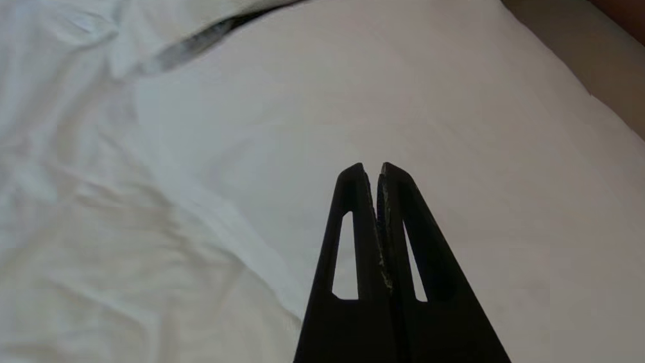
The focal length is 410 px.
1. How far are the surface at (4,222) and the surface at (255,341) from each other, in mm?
The distance is about 279 mm.
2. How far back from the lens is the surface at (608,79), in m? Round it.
Approximately 0.58 m.
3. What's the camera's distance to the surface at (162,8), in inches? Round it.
20 in from the camera.
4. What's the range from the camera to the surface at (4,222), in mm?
The camera is 421 mm from the surface at (4,222).
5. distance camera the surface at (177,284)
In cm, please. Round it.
Approximately 40 cm.
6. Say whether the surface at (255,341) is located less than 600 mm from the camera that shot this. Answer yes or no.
Yes.
